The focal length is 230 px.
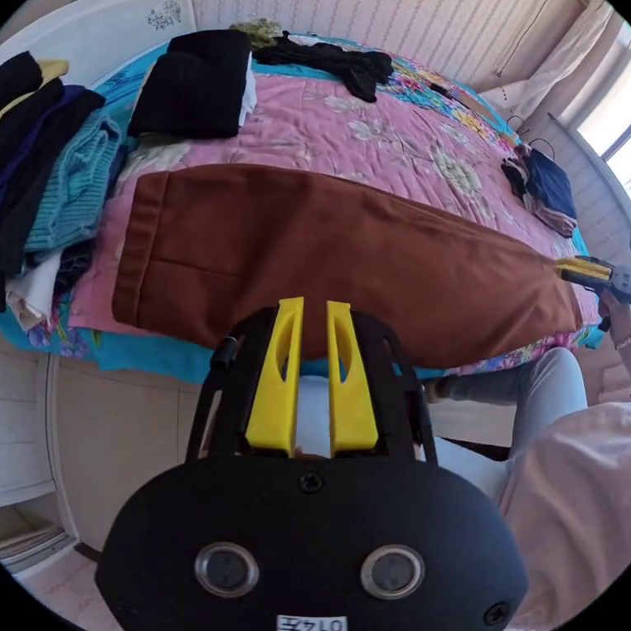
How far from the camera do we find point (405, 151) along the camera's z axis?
1.535 ft

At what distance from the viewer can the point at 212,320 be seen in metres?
0.249

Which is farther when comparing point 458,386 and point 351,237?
point 458,386

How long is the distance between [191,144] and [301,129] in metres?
0.229

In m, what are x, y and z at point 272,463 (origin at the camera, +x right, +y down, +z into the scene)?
(-0.011, 0.038, 0.053)

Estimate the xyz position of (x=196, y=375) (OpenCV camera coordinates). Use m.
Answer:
(-0.167, 0.086, 0.300)

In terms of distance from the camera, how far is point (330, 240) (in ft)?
0.935

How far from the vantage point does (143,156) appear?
30.5cm

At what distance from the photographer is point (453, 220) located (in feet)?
1.269

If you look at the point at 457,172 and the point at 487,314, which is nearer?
the point at 487,314

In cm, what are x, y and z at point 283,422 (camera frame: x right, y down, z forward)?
(-1.0, 3.3, 6.7)

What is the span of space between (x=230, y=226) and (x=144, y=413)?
789 mm

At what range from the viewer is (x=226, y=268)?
0.832ft

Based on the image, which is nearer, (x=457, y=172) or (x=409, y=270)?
(x=409, y=270)

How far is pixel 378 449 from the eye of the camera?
0.205 ft

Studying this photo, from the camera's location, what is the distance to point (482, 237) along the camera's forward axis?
0.390 meters

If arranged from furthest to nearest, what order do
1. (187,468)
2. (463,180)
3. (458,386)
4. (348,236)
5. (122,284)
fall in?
(458,386), (463,180), (348,236), (122,284), (187,468)

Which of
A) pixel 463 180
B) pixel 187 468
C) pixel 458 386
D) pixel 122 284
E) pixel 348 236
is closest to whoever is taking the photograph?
pixel 187 468

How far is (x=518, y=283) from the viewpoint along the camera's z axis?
374mm

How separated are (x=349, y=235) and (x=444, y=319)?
0.190m

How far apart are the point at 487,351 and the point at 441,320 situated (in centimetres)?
13.0

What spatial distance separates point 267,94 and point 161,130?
32.1 centimetres

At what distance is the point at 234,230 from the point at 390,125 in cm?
57.0
